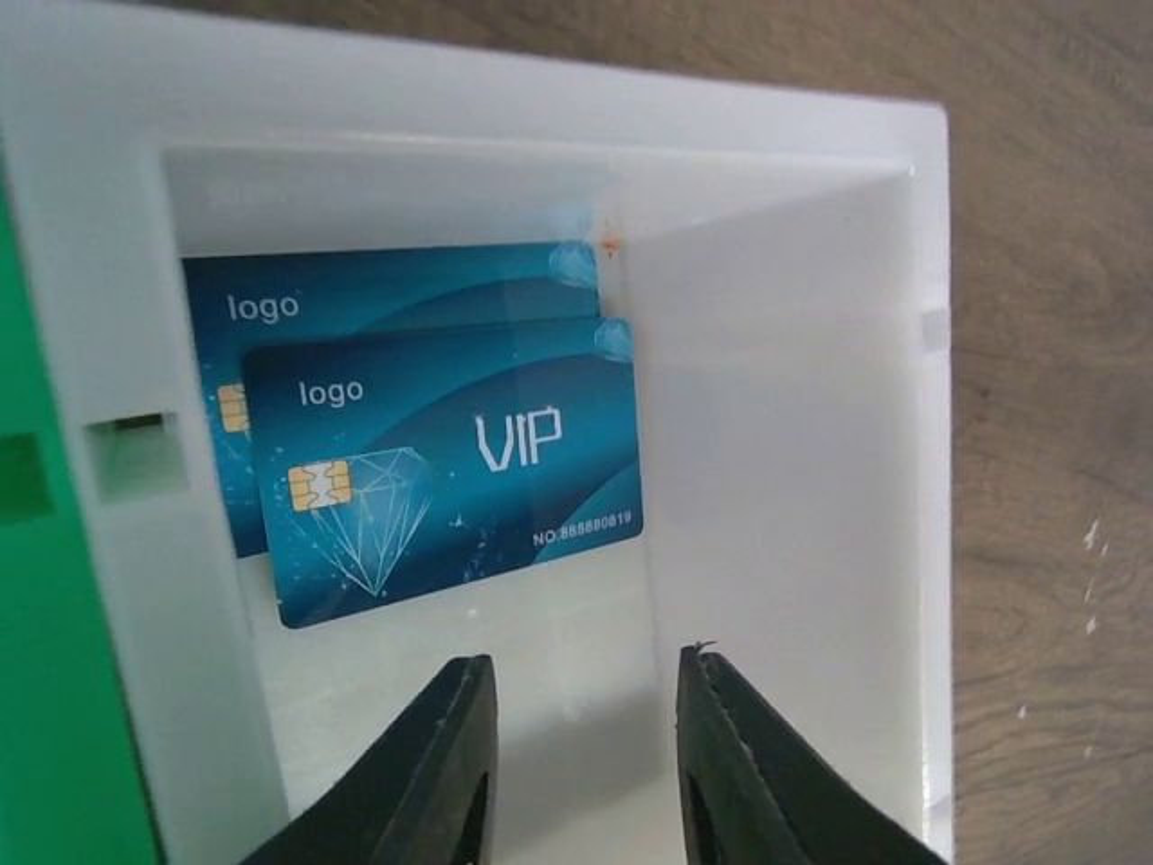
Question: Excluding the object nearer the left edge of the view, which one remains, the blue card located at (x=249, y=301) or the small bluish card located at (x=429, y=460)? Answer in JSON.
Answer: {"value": "the small bluish card"}

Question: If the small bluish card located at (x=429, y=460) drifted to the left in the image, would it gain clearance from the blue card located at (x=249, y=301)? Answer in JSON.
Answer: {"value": "no"}

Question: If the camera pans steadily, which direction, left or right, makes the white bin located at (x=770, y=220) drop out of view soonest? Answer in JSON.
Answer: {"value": "left"}

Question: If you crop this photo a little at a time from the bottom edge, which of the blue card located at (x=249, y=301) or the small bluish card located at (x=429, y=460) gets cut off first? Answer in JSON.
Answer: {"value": "the small bluish card"}

